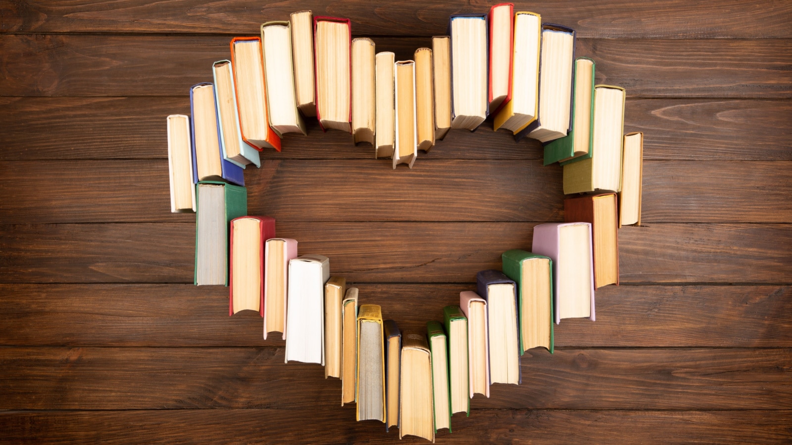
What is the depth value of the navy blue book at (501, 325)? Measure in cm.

about 78.6 cm

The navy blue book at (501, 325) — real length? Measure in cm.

about 20.4 cm

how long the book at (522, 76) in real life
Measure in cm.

about 20.6 cm

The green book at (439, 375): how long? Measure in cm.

about 19.4 cm

